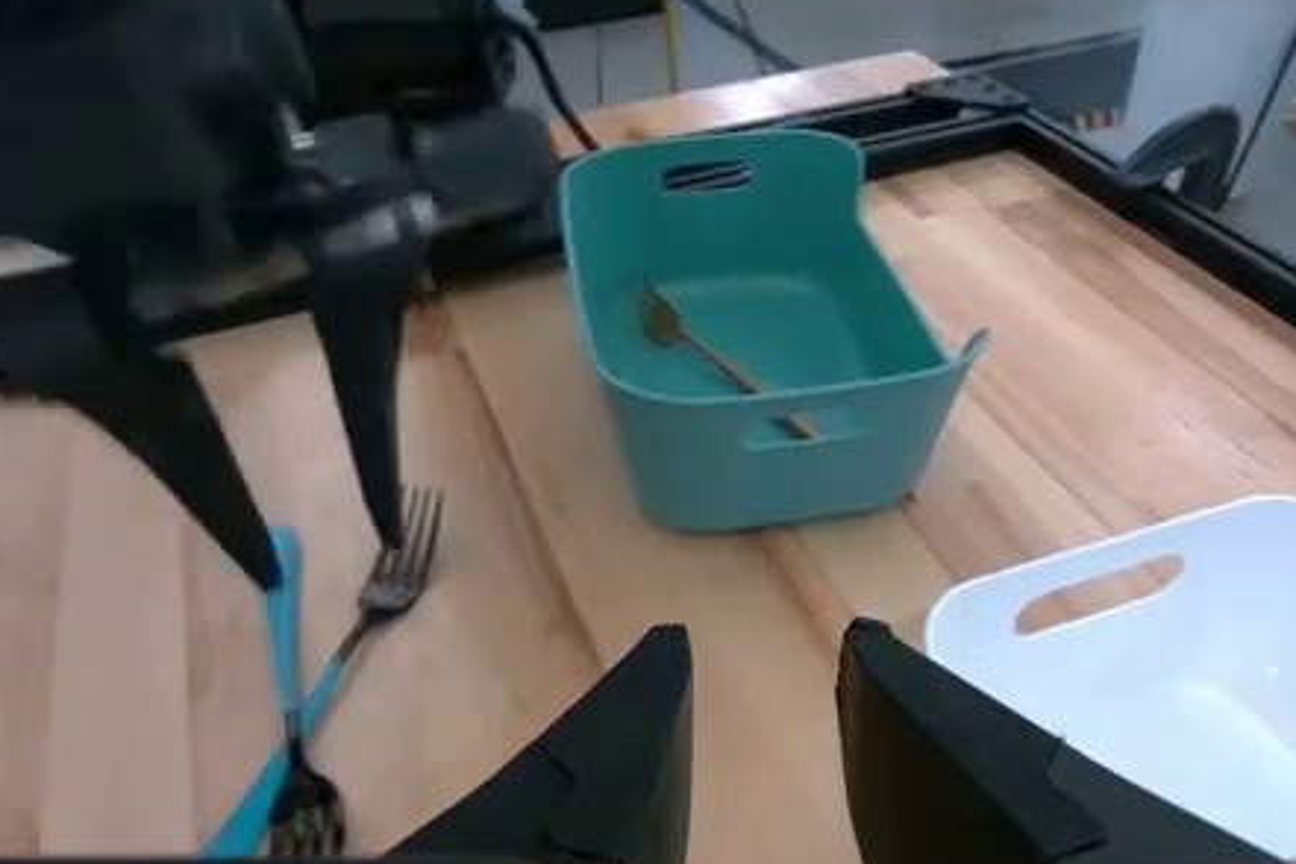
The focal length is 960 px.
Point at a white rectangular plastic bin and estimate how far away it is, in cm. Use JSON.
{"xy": [1235, 692], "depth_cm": 31.4}
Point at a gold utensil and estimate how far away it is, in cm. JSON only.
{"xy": [662, 315], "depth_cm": 47.8}
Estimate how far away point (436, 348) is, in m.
0.480
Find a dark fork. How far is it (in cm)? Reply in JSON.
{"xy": [310, 803], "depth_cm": 29.9}
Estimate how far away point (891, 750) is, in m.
0.088
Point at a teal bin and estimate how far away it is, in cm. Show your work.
Location: (712, 216)
Edges: (589, 350), (912, 304)
Apparent size = sqrt((912 - 589)^2 + (350 - 304)^2) = 326 px
Real size: about 15.5 cm
Depth = focal length * real size / apparent size = 960 * 15.5 / 326 = 45.6 cm
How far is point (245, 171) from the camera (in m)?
0.211
